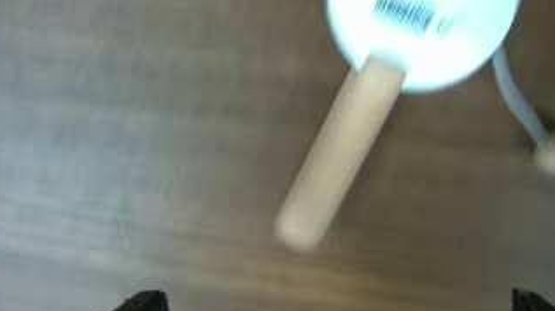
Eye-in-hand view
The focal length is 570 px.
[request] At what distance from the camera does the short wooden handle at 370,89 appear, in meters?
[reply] Approximately 0.15 m.
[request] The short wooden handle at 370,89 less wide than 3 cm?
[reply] yes
